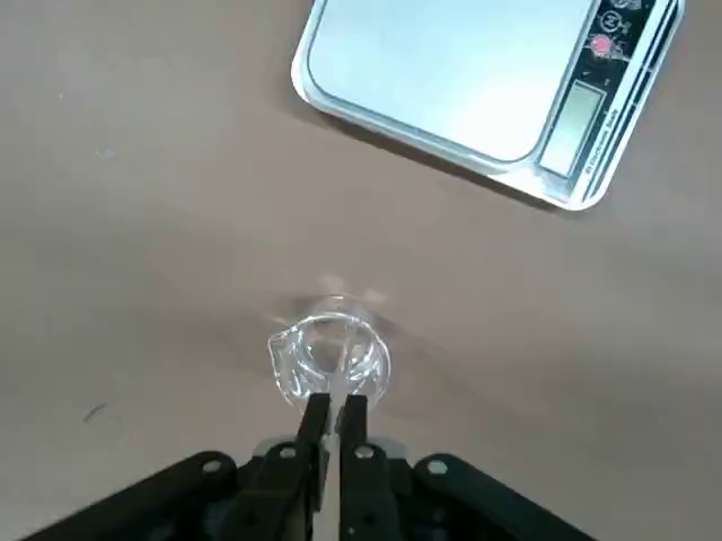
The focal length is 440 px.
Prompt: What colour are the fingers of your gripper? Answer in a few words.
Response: They are black.

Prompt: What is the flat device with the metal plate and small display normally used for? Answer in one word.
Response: Weighing

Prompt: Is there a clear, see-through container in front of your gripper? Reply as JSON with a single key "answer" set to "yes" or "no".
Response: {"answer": "yes"}

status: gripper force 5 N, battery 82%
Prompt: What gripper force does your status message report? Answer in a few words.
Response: 5 N

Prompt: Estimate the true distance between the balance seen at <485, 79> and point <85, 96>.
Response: 9.7 inches.

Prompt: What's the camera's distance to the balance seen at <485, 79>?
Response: 9.7 inches.

